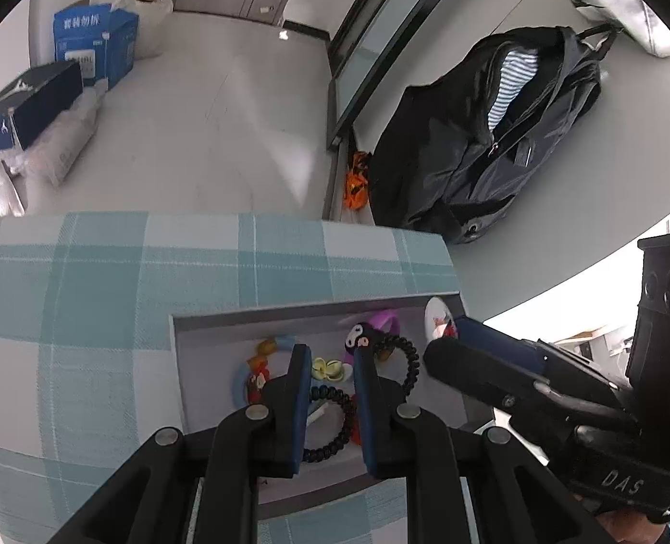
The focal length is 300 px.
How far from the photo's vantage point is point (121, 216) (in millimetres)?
172

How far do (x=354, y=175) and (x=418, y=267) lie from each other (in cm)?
61.6

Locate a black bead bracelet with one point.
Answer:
(333, 446)

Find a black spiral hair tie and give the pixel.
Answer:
(411,364)

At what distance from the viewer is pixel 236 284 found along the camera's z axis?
19.3cm

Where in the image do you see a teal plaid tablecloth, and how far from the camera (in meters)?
(91, 292), 0.143 meters

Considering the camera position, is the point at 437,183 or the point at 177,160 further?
the point at 177,160

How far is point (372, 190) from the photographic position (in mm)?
537

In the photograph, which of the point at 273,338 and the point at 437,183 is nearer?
the point at 273,338

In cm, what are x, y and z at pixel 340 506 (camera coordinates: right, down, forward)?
(0.4, 15.6, 15.2)

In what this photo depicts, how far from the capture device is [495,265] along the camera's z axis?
436mm

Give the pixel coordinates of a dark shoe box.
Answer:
[23,105]

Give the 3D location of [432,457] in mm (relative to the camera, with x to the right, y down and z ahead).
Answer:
(23, 43, 57)

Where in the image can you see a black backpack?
(490,139)

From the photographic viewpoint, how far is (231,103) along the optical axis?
92.7 cm

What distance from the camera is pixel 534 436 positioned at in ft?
0.227

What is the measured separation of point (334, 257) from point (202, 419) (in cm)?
15.5

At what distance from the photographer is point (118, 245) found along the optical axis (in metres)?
0.164

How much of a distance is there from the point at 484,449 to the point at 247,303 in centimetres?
16.5

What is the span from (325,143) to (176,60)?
832 mm

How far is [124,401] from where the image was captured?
0.420ft

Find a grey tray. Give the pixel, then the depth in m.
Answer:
(283, 314), 0.144 m

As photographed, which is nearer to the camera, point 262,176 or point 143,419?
point 143,419
